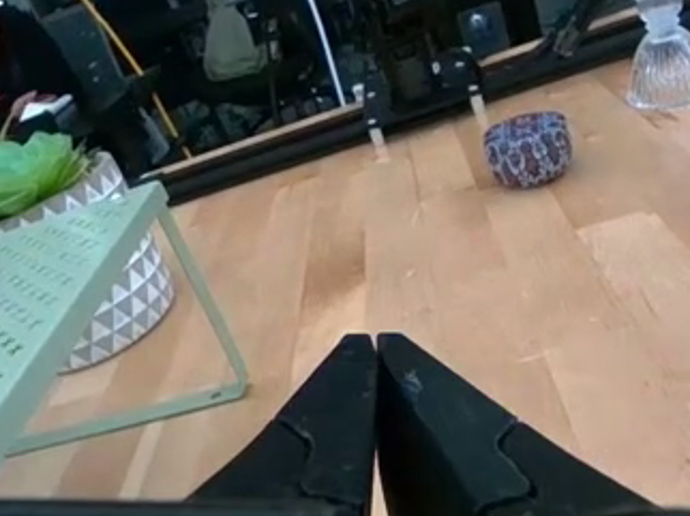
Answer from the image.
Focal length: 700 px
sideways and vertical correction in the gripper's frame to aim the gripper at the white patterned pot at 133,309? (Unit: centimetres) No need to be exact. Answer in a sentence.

Move 14 centimeters left and 17 centimeters down.

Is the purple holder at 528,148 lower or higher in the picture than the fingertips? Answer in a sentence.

The purple holder at 528,148 is higher in the picture.

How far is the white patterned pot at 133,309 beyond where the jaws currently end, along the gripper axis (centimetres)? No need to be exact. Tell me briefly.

38 centimeters forward.

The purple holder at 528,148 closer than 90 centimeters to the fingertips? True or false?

true

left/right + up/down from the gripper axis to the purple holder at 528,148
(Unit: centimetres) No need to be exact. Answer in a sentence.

It's 15 centimeters right and 5 centimeters down.

